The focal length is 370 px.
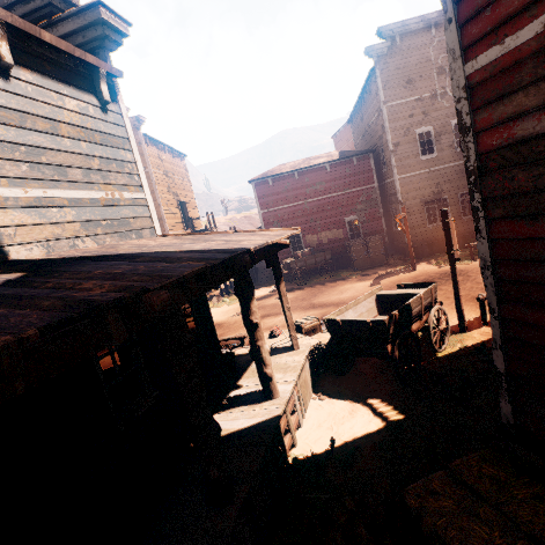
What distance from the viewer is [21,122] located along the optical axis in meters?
4.85

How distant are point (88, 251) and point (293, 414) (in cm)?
471

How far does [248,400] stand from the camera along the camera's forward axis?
669cm

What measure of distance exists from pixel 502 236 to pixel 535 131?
101 cm

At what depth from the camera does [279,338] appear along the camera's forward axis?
34.5 feet

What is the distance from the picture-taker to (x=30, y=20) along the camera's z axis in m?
6.89

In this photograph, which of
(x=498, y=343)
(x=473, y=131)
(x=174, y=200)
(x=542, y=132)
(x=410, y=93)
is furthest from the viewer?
(x=174, y=200)

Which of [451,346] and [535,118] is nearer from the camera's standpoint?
[535,118]

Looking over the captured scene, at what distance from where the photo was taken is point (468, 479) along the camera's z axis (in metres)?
3.78

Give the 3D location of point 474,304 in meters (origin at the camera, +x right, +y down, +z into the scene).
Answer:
(6.64, 1.09, 11.79)

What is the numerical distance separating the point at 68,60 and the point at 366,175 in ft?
68.2

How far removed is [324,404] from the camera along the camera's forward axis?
793 centimetres

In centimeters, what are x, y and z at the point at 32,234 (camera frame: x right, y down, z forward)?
(-291, -45, 467)

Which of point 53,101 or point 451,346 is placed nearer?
point 53,101

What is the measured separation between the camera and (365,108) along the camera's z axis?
997 inches

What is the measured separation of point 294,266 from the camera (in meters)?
22.7

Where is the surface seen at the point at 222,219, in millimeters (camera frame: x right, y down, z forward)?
(-7557, -8099, 58031)

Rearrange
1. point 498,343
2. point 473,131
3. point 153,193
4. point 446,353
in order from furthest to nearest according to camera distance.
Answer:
point 153,193, point 446,353, point 498,343, point 473,131

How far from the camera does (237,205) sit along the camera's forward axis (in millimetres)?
75627

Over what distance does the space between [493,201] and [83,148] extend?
222 inches

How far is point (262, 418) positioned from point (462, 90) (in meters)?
5.18

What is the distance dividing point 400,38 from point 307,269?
13719 mm

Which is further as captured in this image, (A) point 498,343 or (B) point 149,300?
(A) point 498,343
